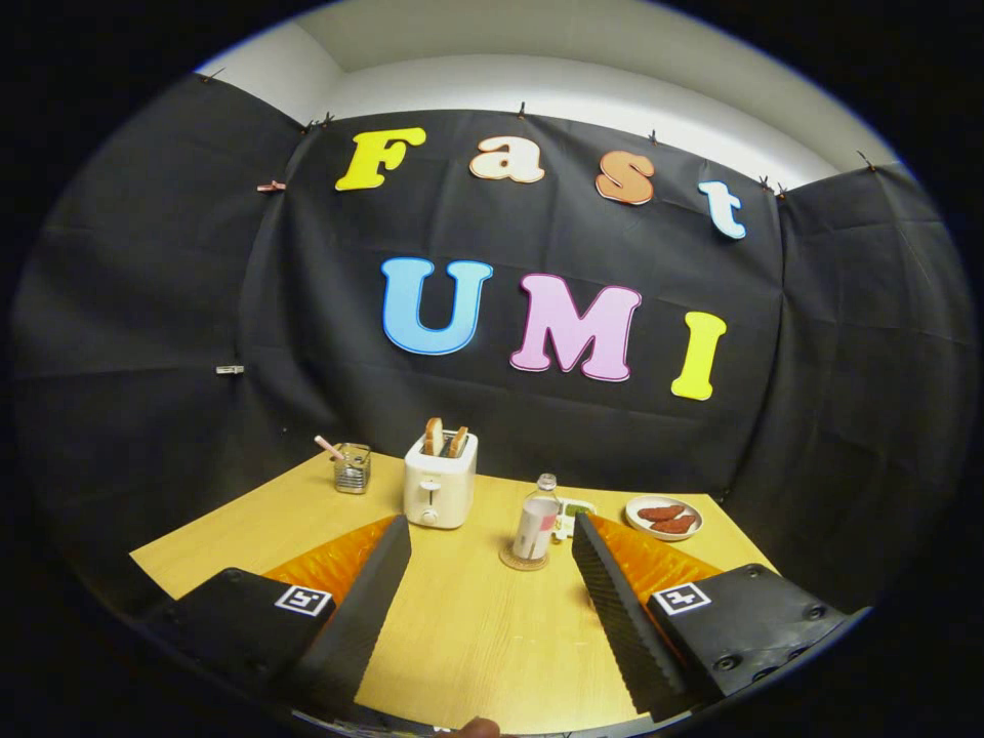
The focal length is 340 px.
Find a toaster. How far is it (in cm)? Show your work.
Location: (440, 481)
Endpoints: (404, 478), (474, 481)
Size in the image = √((474 − 404)² + (481 − 478)²) = 70 px
Physical size ≈ 12.9 cm
Distance from the camera = focal length × physical size ÷ size in the image = 340 × 12.9 ÷ 70 = 62.7 cm
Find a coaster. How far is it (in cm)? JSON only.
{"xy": [523, 564], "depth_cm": 50.1}
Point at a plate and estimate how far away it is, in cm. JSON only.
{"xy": [665, 517], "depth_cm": 67.8}
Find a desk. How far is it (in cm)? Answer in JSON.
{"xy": [469, 625], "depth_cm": 34.1}
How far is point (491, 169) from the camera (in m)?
0.883
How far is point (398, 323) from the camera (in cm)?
92.4
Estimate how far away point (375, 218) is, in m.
0.893
